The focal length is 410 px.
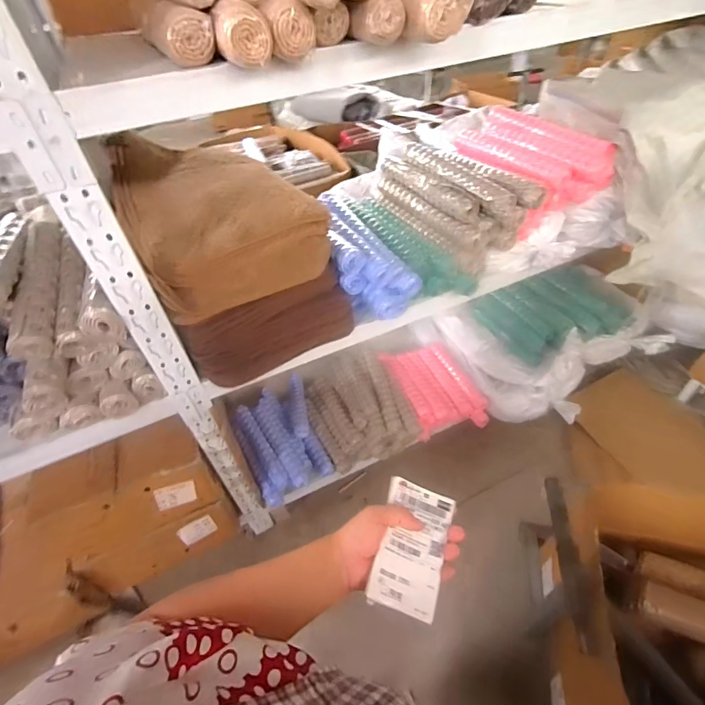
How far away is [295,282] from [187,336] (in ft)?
0.855

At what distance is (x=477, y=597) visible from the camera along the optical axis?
141.9 centimetres

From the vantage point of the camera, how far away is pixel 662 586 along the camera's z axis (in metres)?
1.058

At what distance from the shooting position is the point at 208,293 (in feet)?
2.793

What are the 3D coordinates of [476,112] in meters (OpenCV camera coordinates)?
(0.499, -0.967, 1.639)

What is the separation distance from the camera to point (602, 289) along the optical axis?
166.7cm

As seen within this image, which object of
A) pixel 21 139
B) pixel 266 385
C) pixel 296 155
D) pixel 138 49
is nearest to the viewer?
pixel 21 139

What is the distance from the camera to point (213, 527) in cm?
133.3

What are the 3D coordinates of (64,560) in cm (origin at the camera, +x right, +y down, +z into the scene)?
(-80.7, 58.1, 113.9)

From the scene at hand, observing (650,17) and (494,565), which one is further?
(494,565)

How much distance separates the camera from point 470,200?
3.612 feet

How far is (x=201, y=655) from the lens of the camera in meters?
0.252

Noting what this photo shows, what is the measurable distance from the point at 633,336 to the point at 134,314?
1.901m

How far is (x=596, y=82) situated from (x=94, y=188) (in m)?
1.507

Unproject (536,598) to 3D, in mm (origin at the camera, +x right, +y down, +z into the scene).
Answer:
(538, 721, 1193)

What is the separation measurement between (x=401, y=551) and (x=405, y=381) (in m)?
1.260

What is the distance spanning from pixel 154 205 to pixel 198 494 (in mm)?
795

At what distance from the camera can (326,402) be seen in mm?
1715

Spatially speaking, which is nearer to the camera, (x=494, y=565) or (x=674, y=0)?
(x=674, y=0)

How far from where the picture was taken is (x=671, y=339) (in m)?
1.772

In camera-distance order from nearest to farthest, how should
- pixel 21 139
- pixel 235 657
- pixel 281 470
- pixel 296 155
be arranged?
pixel 235 657 < pixel 21 139 < pixel 281 470 < pixel 296 155

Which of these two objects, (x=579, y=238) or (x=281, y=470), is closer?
(x=579, y=238)

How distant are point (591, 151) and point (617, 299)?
71.6 centimetres
